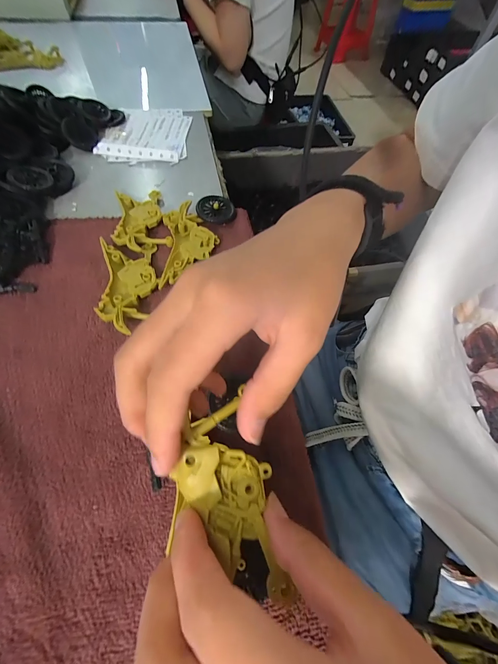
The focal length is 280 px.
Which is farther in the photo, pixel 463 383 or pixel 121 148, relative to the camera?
pixel 121 148

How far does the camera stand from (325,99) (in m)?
1.91

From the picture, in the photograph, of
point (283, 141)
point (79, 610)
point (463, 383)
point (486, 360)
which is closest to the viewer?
point (79, 610)

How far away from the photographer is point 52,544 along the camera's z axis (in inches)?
6.01

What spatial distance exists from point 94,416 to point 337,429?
0.25 metres

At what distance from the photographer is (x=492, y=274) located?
0.553 ft

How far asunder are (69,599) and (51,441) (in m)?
0.08

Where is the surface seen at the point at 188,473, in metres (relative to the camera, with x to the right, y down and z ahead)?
(-0.028, 0.065, 0.129)

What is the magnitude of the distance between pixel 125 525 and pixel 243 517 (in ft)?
0.25

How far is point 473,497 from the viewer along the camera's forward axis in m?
0.21

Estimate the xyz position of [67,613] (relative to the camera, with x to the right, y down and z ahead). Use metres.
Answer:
(-0.090, 0.139, 0.140)

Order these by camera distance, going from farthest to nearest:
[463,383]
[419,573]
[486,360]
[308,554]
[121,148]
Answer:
[121,148] → [419,573] → [463,383] → [486,360] → [308,554]

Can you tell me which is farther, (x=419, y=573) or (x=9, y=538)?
(x=419, y=573)

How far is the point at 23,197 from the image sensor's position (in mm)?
273

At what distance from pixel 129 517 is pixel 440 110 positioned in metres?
0.34

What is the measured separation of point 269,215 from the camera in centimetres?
64.5

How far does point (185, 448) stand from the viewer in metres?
0.13

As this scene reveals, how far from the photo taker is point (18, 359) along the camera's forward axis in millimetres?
205

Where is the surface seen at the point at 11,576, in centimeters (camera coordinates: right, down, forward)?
(-12.0, 12.4, 14.3)

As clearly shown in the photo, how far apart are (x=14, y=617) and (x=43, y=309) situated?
190mm

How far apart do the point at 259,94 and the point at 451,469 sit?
1.15 m

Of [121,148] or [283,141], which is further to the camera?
[283,141]

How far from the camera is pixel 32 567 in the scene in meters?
0.14
